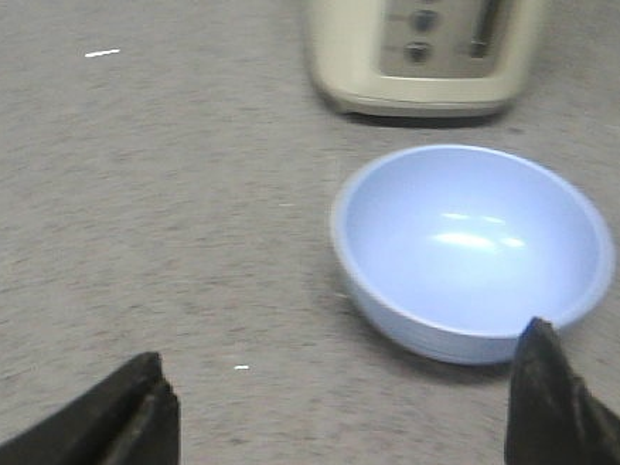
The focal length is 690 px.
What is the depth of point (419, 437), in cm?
31.9
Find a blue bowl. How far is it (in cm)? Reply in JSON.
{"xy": [463, 241], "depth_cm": 39.4}
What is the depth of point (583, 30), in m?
0.612
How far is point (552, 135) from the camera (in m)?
0.498
